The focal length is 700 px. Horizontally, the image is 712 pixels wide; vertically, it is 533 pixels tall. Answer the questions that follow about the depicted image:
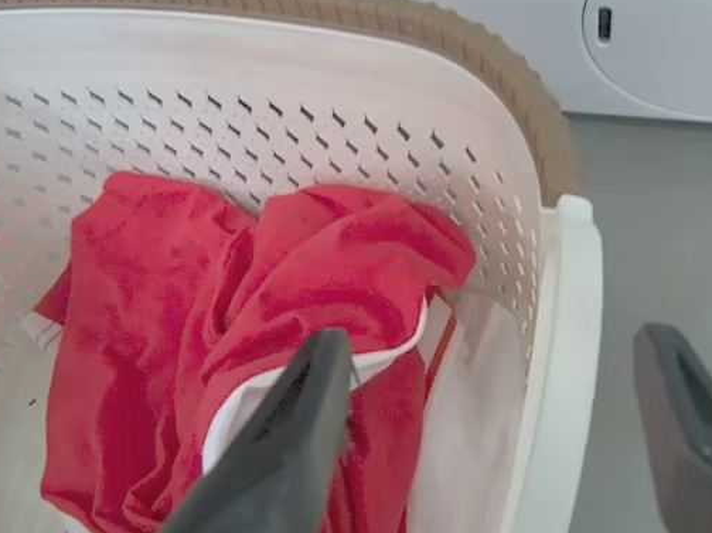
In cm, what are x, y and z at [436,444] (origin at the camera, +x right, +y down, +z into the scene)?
(3.0, 6.5, 25.3)

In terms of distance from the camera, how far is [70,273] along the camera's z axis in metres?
0.330

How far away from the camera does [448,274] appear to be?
243 millimetres

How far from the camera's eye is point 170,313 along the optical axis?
0.973ft

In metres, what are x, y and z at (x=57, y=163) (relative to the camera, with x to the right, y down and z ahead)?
(-0.123, -0.043, 0.322)

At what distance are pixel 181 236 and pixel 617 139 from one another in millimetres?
213

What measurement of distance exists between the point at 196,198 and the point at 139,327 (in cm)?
5.6

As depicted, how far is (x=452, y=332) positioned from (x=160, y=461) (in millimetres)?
119

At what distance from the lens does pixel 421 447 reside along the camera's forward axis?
25.4cm

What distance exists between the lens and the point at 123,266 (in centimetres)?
30.9

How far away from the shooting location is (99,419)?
11.22 inches

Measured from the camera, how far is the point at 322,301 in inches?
9.07

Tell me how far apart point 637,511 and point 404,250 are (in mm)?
153

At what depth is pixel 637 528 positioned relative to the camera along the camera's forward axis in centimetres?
27.4

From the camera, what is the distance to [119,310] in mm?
303

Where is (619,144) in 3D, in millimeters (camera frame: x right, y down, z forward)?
(133, -63, 340)
